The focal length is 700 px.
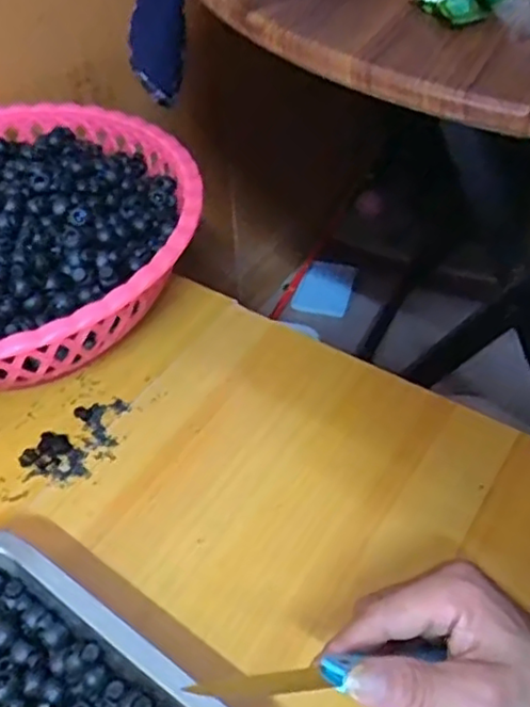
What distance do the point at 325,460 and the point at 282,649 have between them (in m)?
0.131

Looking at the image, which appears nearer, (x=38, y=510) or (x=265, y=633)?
(x=265, y=633)

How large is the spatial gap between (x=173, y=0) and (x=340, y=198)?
69.4 cm

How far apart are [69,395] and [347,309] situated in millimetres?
782

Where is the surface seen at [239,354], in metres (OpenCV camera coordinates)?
(-0.020, 0.001, 0.545)

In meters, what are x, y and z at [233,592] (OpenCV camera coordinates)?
(-0.019, 0.143, 0.417)

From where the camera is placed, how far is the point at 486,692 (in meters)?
0.296

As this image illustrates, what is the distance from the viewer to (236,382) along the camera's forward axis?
528 millimetres

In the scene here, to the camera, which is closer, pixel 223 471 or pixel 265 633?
pixel 265 633

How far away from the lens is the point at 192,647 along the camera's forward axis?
1.304 feet

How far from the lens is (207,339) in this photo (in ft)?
1.824

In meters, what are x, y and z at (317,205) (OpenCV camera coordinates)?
(0.093, -0.264, 1.249)

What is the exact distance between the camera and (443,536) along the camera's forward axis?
0.434 meters

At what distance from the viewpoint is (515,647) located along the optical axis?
0.312m

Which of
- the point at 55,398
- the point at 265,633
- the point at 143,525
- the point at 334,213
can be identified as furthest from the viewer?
the point at 334,213

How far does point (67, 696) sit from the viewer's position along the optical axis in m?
0.365

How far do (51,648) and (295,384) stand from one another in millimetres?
243

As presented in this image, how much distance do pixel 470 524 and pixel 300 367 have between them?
169 mm

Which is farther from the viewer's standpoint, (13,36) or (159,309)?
(13,36)

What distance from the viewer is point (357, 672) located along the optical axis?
300 mm

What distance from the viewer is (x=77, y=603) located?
0.367m

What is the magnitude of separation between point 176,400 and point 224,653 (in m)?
0.190

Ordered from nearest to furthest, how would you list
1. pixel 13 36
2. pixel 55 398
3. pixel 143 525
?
pixel 143 525
pixel 55 398
pixel 13 36
